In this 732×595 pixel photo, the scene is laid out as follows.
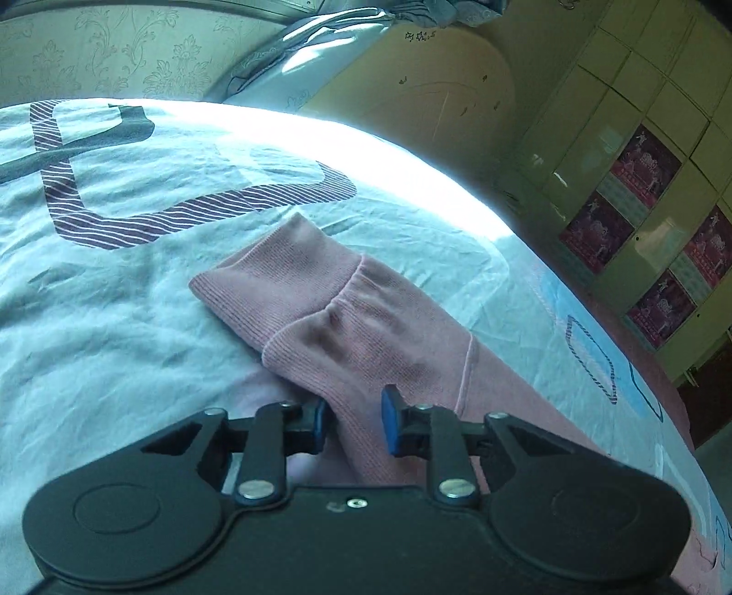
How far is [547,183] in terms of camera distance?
1970 mm

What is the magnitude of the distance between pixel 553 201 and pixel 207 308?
2442 mm

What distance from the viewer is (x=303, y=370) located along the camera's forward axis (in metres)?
0.13

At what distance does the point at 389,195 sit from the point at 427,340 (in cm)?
17.8

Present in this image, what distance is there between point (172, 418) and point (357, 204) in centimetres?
21.7

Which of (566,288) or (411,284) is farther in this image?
(566,288)

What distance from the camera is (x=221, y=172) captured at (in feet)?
0.67

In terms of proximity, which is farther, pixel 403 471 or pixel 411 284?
pixel 411 284

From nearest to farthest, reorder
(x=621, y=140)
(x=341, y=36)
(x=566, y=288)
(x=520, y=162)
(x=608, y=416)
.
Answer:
(x=608, y=416)
(x=566, y=288)
(x=341, y=36)
(x=621, y=140)
(x=520, y=162)

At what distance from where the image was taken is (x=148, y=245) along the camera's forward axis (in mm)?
142

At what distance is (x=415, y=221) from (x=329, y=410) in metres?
0.23

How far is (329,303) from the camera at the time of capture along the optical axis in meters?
0.17

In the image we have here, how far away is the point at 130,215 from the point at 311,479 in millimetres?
156

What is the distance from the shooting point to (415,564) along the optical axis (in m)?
0.04

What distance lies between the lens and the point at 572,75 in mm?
1532

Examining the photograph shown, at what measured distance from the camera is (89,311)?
0.348 ft

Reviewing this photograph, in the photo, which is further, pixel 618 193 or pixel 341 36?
pixel 618 193

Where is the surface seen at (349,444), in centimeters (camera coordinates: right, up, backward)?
(-0.3, -5.1, -12.3)

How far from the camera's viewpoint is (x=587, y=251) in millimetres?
1934

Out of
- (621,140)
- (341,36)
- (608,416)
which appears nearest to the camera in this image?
(608,416)

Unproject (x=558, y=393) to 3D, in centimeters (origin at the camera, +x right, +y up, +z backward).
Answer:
(17.3, -7.2, -25.3)

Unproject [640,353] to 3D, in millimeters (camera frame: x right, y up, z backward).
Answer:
(1478, -220, -1320)
